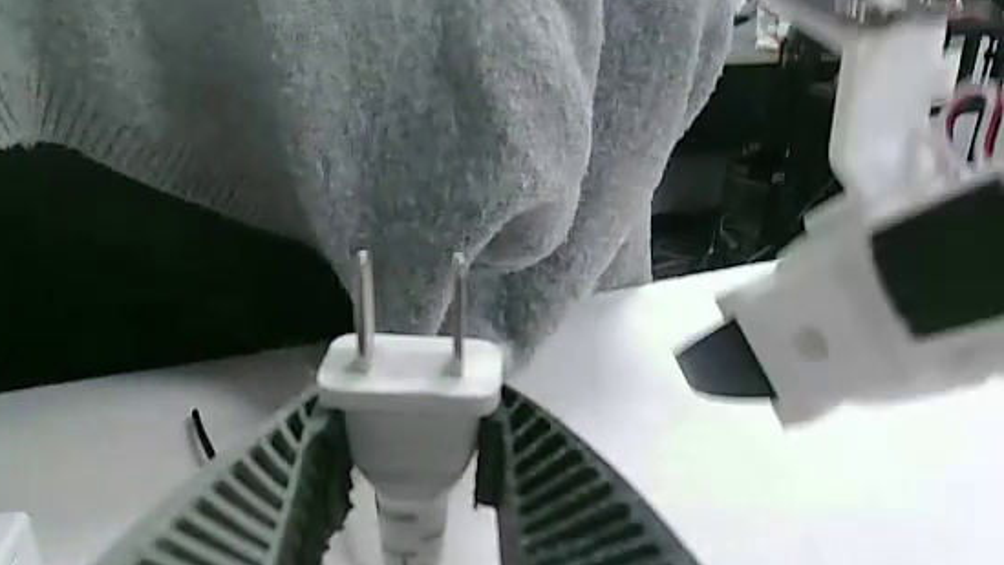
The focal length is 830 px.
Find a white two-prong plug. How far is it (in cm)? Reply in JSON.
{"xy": [412, 395], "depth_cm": 11.8}
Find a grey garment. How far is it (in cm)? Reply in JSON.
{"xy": [416, 90], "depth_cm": 37.4}
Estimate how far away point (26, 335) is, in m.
0.444
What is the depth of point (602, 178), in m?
0.445
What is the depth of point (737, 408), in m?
0.399
